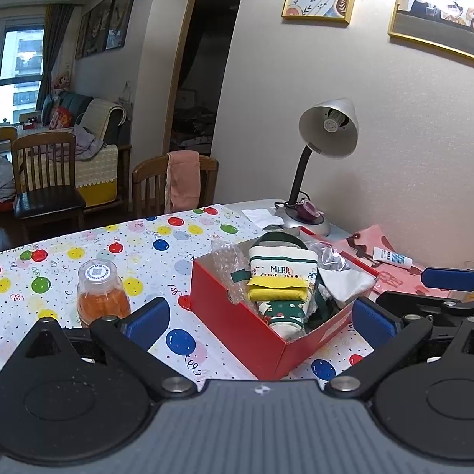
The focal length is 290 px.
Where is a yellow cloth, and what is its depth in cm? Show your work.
Position in the image: (263, 287)
Endpoints: (248, 288), (307, 288)
Apparent size = 307 − 248 = 59 px
Physical size ≈ 8.5 cm
Distance = focal length × physical size / apparent size = 290 × 8.5 / 59 = 41.8 cm
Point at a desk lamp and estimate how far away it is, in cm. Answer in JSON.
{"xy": [329, 126], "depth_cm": 60.7}
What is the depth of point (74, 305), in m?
0.404
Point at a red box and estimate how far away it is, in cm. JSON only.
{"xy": [241, 331], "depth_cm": 37.8}
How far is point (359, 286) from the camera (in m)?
0.459
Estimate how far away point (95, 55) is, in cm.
224.8
